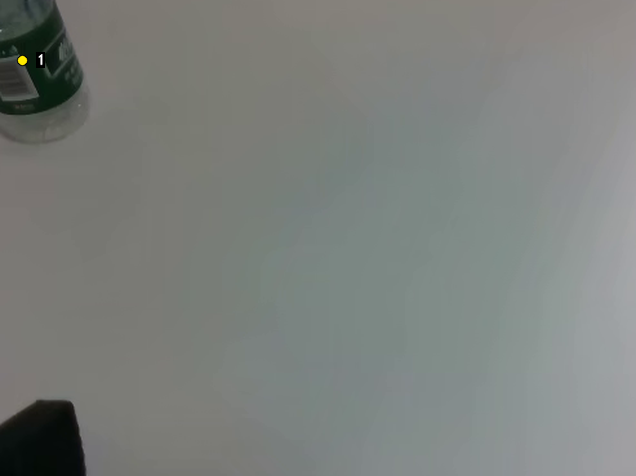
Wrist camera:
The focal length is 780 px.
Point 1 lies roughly 33.4 cm from the fingertips.
